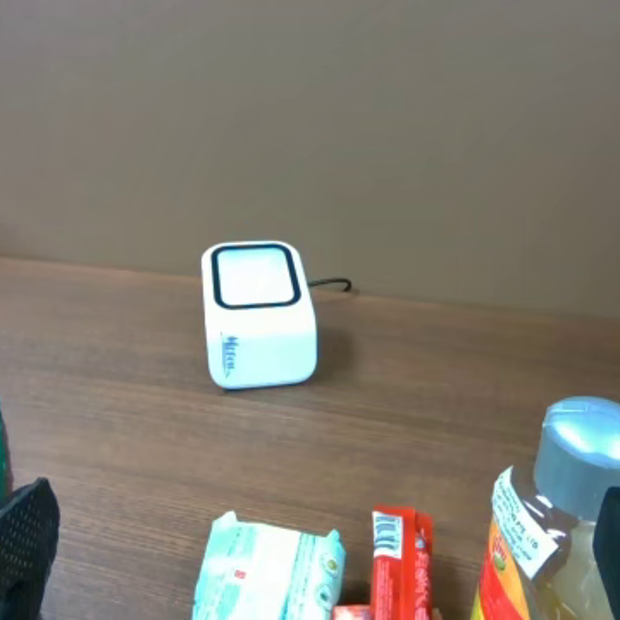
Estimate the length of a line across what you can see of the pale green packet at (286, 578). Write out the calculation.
True size ≈ 6.8 cm
Opposite edges: (204, 563), (339, 589)
Size in pixels = √((339 - 204)² + (589 - 563)²) = 137 px
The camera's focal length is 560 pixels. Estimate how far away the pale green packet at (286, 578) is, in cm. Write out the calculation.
Depth = focal length × true size / size in pixels = 560 × 6.8 / 137 = 27.8 cm
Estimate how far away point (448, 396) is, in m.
0.459
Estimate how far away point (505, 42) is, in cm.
50.7
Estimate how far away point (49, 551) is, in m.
0.092
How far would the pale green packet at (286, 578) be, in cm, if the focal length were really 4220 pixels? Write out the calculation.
Depth = focal length × true size / size in pixels = 4220 × 6.8 / 137 = 209.5 cm
